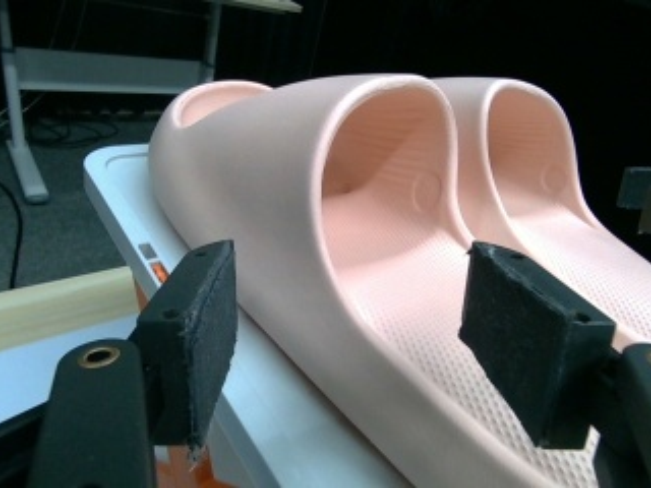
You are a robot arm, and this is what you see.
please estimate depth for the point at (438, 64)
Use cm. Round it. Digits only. 145
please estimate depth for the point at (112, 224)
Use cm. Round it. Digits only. 18
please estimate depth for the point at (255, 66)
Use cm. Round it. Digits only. 238
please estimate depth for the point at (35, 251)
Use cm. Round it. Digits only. 130
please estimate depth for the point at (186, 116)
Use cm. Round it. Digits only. 20
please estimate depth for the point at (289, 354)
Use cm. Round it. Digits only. 14
